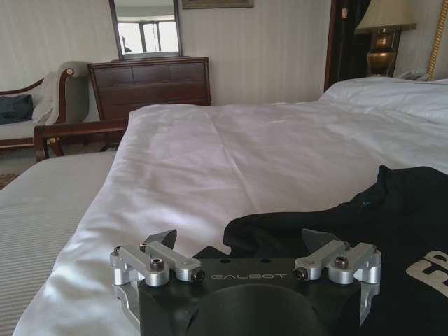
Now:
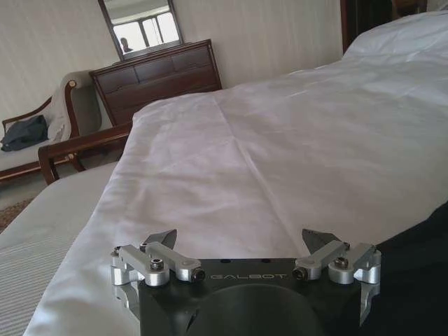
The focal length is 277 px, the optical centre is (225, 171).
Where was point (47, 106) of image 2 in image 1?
[36, 87]
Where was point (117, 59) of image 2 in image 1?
[116, 57]
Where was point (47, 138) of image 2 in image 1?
[30, 119]
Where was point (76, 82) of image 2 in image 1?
[74, 71]
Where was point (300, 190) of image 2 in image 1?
[266, 185]
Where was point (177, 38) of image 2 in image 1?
[177, 50]
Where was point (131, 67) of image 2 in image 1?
[129, 68]
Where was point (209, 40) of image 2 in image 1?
[207, 58]
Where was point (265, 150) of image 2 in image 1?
[245, 158]
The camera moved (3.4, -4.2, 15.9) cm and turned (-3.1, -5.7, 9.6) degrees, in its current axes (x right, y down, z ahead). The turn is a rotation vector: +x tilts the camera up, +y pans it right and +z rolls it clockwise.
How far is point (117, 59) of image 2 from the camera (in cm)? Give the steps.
In image 1: (116, 57)
Lens distortion: small
With the camera's turn undone = (116, 57) rotated by (3.1, 5.7, -9.6) degrees = (126, 61)
Shift in x = 126 − 117 = 9 px, too small to triangulate
Estimated depth ≈ 291.5 cm
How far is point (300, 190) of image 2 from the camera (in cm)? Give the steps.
In image 1: (266, 185)
Lens distortion: small
With the camera's turn undone = (266, 185) rotated by (3.1, 5.7, -9.6) degrees = (295, 161)
Shift in y = 161 − 190 = -29 px
Pixels from centre = 161 − 171 = -10 px
Depth = (focal length × move down − pixels from centre × move ahead) ÷ shift = (277 × (-4.2) − (-10) × 15.9) ÷ (-29) = (-1163.4 − (-159)) ÷ (-29) = -1004.4 ÷ (-29) = 34.6 cm
